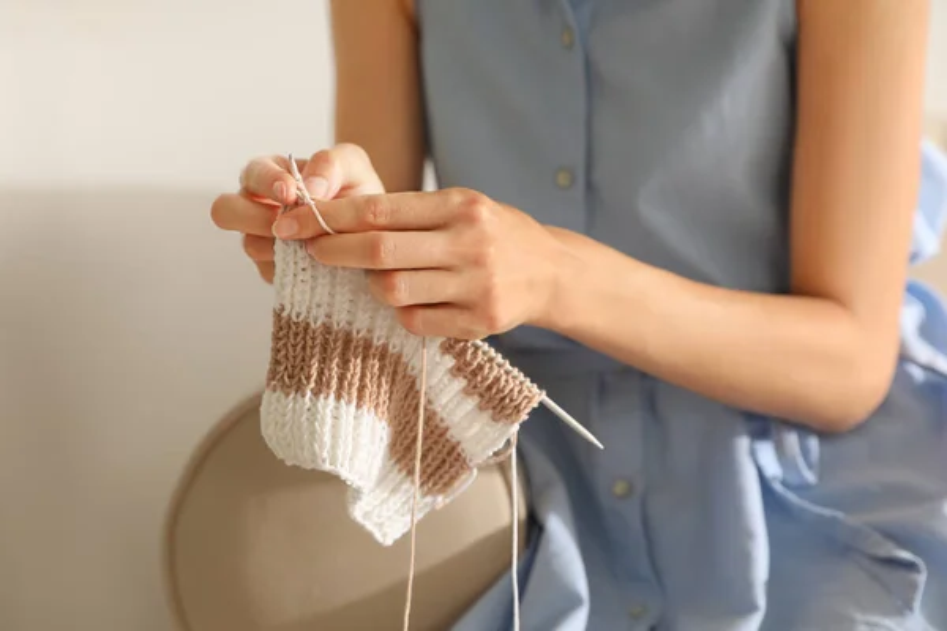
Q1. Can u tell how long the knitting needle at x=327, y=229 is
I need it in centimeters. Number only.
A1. 21.2

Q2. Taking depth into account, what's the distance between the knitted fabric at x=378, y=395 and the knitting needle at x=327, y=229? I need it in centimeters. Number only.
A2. 10.0

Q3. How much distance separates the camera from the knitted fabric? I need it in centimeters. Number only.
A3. 73.5

